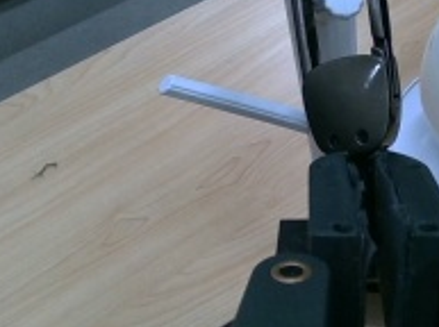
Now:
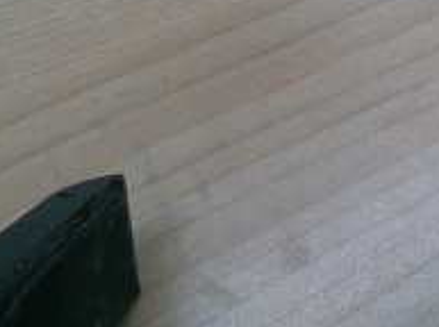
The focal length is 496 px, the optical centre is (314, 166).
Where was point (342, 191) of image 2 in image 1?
out of view
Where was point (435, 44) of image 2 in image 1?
out of view
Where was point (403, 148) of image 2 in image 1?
out of view
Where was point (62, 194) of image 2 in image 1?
on the gripper
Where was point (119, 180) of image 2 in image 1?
on the gripper
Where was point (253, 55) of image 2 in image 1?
out of view
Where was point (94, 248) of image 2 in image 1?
on the gripper
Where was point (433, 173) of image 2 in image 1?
out of view
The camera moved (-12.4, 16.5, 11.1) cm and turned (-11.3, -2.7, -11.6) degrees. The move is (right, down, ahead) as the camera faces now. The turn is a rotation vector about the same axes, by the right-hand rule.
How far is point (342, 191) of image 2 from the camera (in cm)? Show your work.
Same point in image 1: out of view, so can't triangulate
Depth ~ 10.6 cm
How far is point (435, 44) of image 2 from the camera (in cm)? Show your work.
Same point in image 1: out of view, so can't triangulate
Depth ~ 12.3 cm
